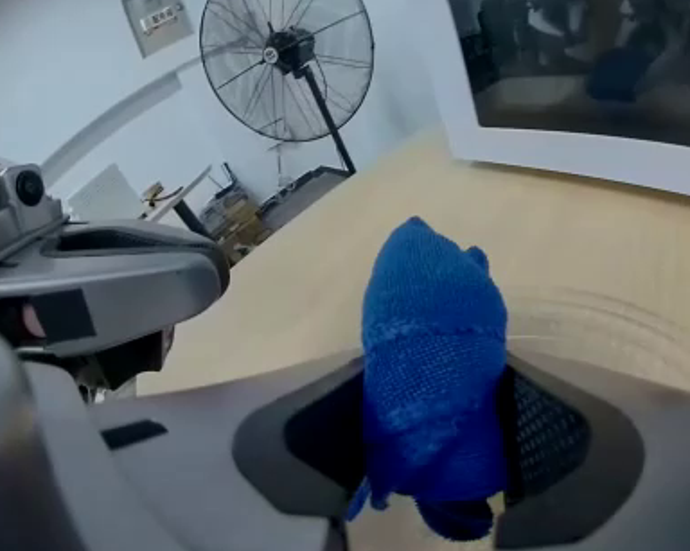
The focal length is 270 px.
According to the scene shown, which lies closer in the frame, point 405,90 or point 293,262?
point 293,262

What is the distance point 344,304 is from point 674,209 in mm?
274

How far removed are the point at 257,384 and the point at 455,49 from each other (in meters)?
0.262

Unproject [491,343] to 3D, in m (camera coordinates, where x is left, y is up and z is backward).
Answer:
(-0.043, -0.023, -0.076)

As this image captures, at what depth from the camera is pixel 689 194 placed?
8.5 centimetres

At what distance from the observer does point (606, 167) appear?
133 millimetres

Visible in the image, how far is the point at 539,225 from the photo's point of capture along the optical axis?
0.551 feet

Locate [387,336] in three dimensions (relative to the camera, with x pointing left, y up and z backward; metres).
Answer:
(-0.012, -0.019, -0.086)

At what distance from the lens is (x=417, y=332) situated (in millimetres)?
80

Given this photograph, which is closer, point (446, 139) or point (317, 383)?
point (317, 383)

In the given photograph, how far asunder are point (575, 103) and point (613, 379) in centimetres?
19.2

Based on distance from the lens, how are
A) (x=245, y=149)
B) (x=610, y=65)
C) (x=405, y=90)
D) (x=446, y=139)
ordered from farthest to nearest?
(x=245, y=149) > (x=405, y=90) > (x=446, y=139) > (x=610, y=65)

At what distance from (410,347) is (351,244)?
199 millimetres

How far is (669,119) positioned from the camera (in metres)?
0.071

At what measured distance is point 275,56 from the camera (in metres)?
0.947

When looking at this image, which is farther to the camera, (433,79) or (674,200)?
(433,79)

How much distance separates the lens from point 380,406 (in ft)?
0.264

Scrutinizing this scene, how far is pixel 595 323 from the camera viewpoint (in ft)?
0.350

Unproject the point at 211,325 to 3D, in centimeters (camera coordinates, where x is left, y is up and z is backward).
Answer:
(14.0, -5.4, -29.5)

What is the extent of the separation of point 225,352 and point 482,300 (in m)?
0.237

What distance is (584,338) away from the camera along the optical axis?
0.351 ft

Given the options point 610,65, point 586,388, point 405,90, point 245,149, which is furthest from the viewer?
point 245,149

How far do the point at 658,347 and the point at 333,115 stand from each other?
1.325 metres
